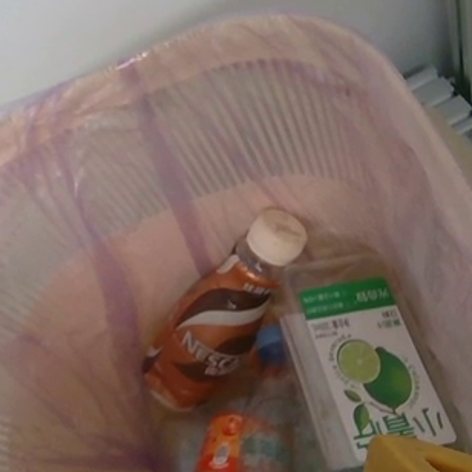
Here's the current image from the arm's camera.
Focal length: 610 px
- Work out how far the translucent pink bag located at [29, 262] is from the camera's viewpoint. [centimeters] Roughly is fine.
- Around 35 cm.
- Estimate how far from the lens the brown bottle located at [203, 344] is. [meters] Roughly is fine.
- 0.38 m, roughly.
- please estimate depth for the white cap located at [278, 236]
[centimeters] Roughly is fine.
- Close to 34 cm.
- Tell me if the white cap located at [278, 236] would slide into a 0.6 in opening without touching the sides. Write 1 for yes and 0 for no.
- 0
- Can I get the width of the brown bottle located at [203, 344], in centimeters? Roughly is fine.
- Something like 5 cm.
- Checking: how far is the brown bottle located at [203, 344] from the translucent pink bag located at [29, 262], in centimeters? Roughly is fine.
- Straight line: 12 cm.
